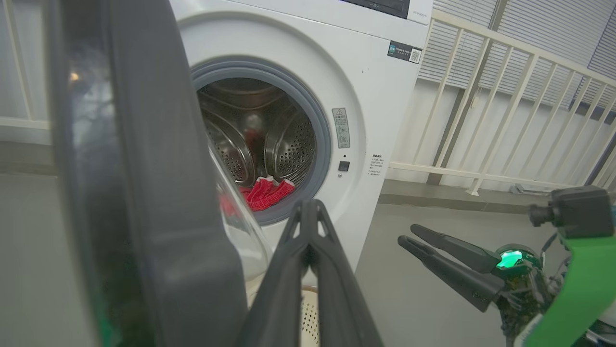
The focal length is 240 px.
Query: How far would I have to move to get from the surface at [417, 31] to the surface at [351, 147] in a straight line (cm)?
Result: 23.9 cm
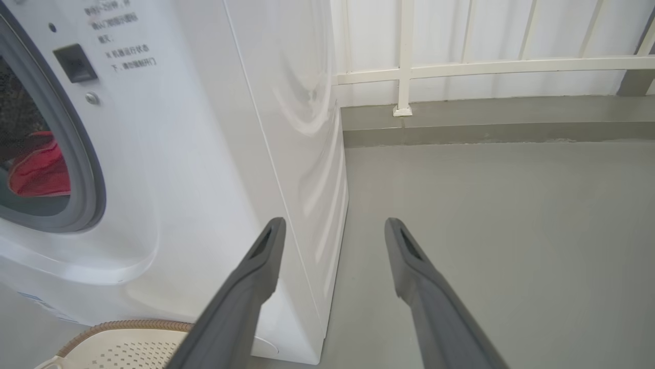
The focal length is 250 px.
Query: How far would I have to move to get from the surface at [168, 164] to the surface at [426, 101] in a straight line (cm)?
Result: 105.0 cm
